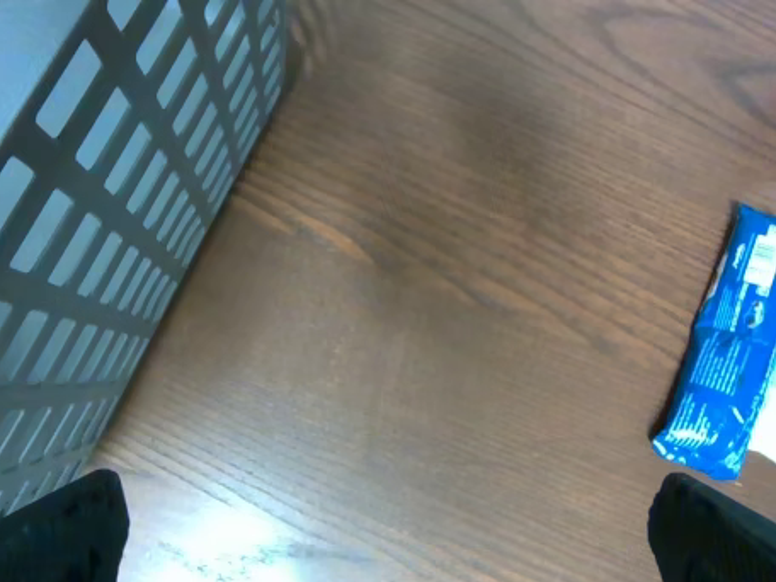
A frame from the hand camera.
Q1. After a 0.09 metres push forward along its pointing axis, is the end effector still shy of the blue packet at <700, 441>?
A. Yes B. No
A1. A

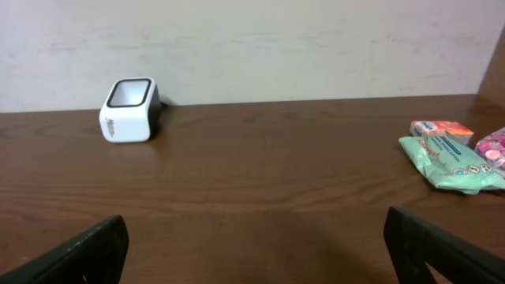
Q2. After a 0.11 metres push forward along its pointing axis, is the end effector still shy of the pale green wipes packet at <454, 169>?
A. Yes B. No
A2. A

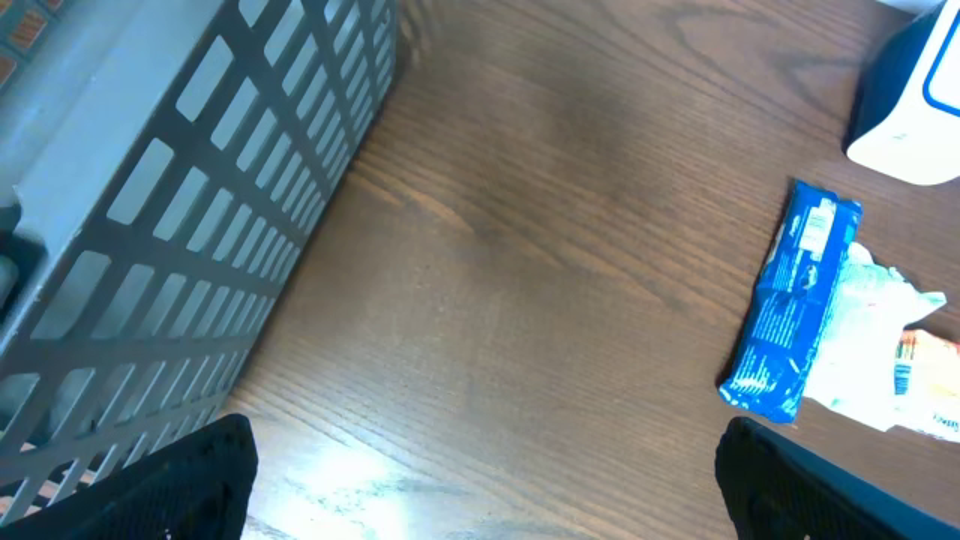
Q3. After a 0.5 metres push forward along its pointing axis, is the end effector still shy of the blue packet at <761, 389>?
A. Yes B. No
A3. B

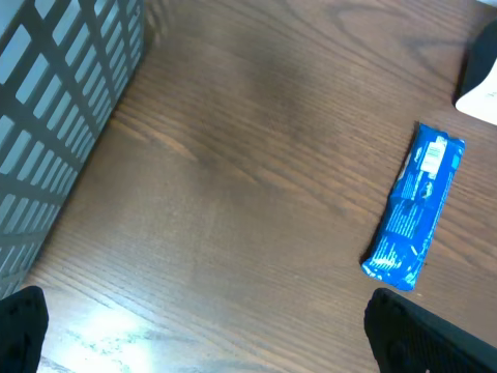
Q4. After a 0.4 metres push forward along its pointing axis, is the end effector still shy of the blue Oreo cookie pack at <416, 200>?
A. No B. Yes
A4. A

